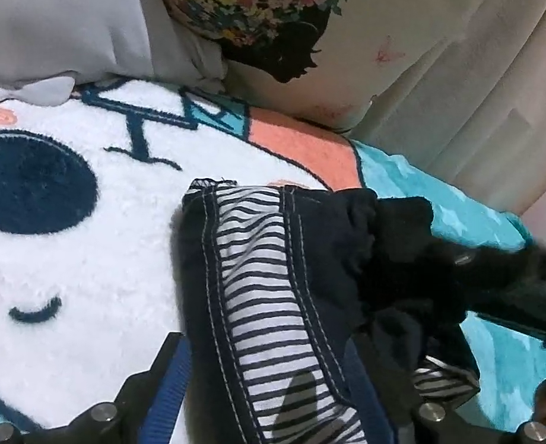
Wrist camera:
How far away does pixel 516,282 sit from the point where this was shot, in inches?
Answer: 4.6
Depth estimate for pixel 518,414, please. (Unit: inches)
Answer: 9.4
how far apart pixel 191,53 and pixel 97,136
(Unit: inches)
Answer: 5.3
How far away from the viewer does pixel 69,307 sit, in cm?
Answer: 14.3
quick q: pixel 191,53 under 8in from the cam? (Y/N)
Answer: N
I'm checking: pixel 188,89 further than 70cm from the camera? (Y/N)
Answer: N
